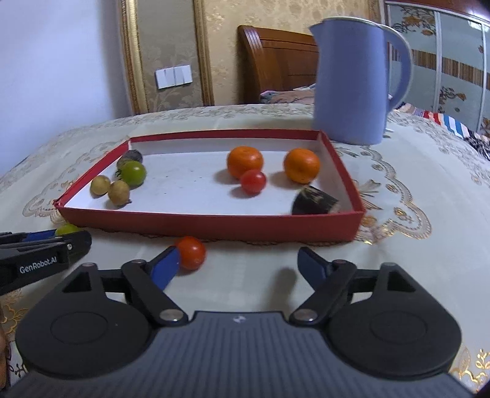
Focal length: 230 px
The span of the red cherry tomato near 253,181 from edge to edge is 3 centimetres.
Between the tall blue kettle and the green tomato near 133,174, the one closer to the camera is the green tomato.
